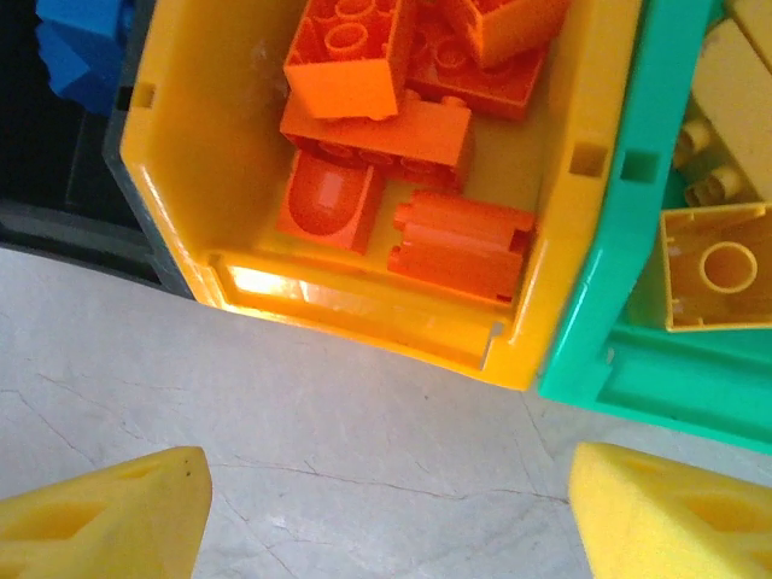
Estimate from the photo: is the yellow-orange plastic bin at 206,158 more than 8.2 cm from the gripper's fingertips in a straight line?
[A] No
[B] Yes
B

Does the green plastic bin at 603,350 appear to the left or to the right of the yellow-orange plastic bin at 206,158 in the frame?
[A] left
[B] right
B

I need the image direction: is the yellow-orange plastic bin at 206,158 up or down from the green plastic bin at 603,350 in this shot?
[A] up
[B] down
A

